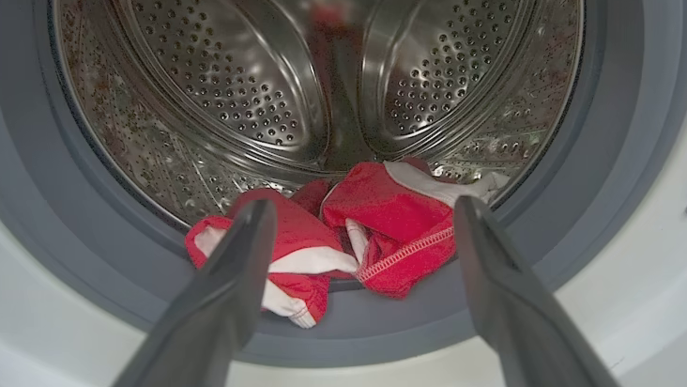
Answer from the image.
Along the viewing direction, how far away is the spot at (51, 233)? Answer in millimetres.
229 mm

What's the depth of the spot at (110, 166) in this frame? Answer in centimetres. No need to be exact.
29 cm

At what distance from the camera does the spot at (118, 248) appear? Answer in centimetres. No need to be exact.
26 cm

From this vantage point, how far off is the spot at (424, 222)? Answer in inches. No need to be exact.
13 in

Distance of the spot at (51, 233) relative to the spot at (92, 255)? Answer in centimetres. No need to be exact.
2 cm

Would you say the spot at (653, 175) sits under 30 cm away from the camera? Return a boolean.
true

